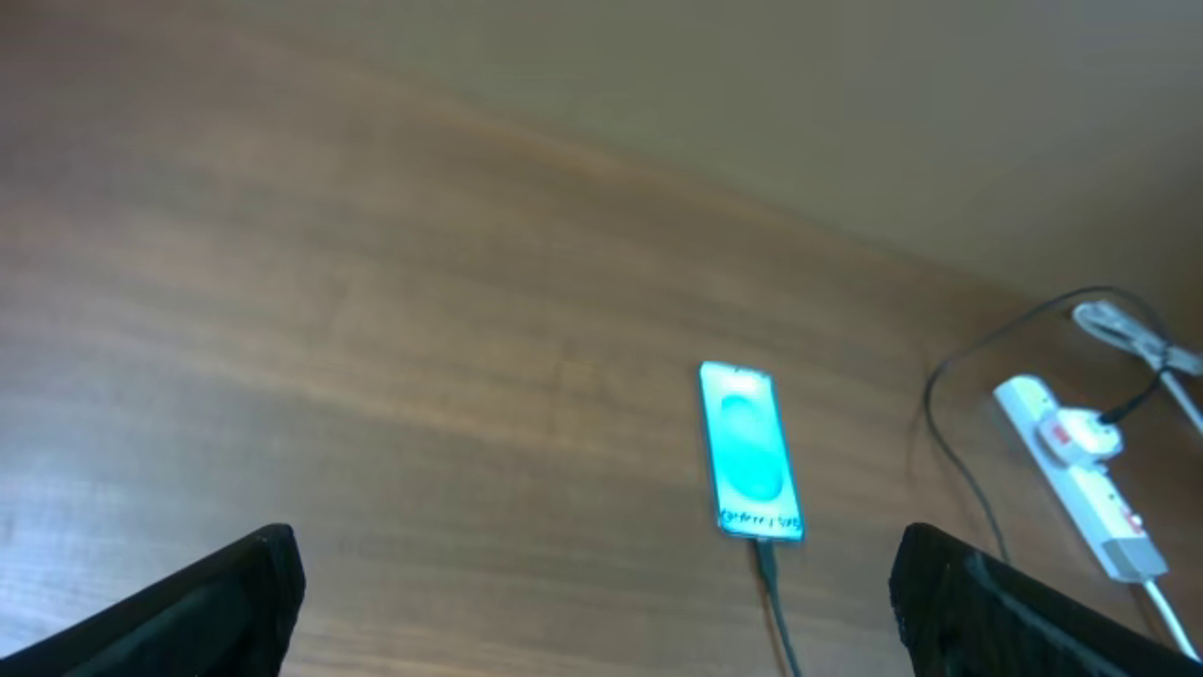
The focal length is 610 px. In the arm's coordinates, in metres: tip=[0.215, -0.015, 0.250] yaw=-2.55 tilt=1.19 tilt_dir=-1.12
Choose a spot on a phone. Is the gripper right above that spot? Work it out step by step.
Phone: at (758, 506)
Where the gripper would land: below the image
Gap right in the image ≈ 0.214 m
Gap up in the image ≈ 0.160 m
Image right, in the arm's axes = (cos(yaw), sin(yaw)) = (cos(-2.55), sin(-2.55)) = (-0.830, -0.558)
Image up, in the arm's axes = (-sin(yaw), cos(yaw)) = (0.558, -0.830)
Move = gap right × image right + gap up × image up = 0.214 × (-0.830, -0.558) + 0.160 × (0.558, -0.830) = (-0.088, -0.252) m
Goal = tip + move = (0.215, -0.015) + (-0.088, -0.252) = (0.127, -0.267) m
Distance to move = √((-0.088)² + (-0.252)²) = 0.267 m
Lined up (within 0.02 m)? 0.267 ≥ 0.02, so no
